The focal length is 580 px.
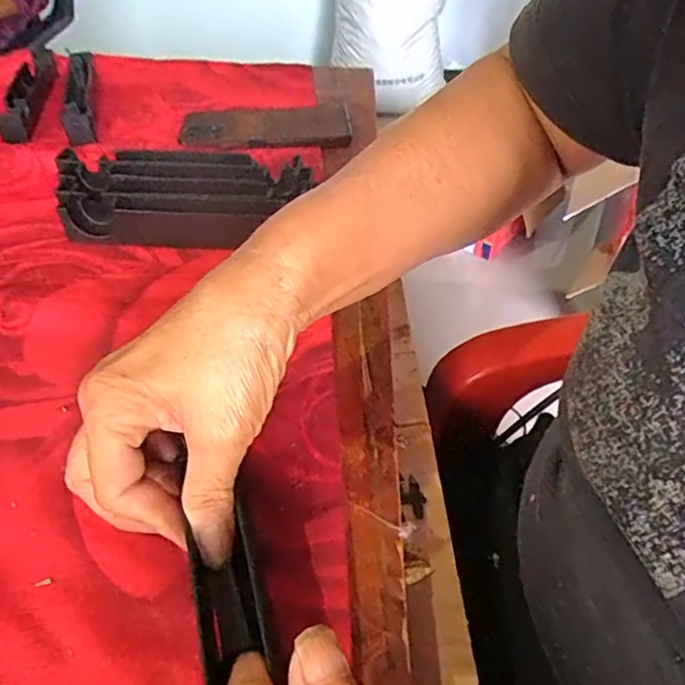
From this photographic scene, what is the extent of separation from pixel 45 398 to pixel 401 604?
21.7cm

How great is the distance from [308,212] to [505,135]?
11.8 cm

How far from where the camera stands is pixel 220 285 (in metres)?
0.23

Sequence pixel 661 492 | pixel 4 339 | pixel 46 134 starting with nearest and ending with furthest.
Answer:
1. pixel 661 492
2. pixel 4 339
3. pixel 46 134

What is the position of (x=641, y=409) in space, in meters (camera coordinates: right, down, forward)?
(0.096, 0.021, 0.186)

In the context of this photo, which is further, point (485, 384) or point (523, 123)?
point (485, 384)

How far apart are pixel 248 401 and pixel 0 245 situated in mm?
304

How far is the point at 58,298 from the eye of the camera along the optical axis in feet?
1.22

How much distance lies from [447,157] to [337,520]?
0.18m

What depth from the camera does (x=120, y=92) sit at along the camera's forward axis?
1.998 feet

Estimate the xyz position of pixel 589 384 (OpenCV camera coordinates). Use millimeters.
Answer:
(90, 15, 213)

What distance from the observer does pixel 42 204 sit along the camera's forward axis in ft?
1.54

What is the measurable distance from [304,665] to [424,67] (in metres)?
1.73

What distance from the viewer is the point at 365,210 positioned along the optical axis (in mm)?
267

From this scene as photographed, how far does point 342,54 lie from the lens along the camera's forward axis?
1.61 m

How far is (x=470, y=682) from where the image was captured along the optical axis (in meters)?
0.24

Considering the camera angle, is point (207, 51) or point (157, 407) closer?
point (157, 407)

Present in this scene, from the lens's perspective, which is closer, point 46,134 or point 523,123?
point 523,123

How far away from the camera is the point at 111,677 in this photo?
0.728 feet

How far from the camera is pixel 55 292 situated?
380mm

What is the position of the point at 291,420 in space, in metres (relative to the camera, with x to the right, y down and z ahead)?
(-0.027, 0.041, 0.309)

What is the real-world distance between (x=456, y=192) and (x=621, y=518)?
0.17 metres

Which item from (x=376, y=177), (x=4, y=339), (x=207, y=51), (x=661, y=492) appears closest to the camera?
(x=661, y=492)
